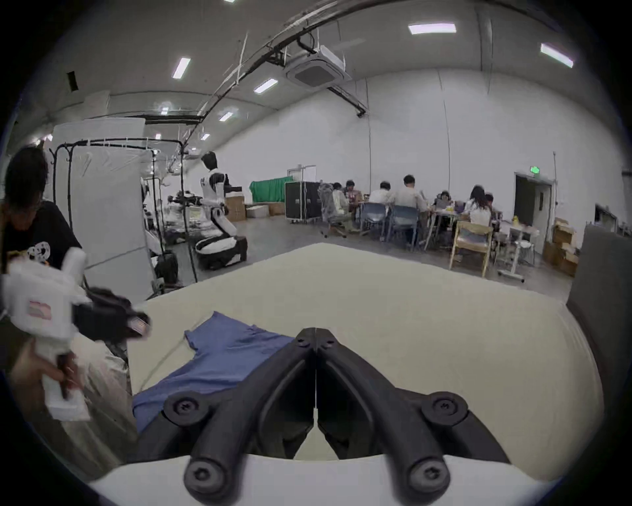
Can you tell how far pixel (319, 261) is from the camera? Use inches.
46.9 in.
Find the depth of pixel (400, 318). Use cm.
60.3 cm.
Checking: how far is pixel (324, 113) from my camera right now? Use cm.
612.1 cm.
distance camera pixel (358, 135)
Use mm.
5589 mm.
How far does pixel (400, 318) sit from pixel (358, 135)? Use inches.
263.5 in.
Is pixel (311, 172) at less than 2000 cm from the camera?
Yes.
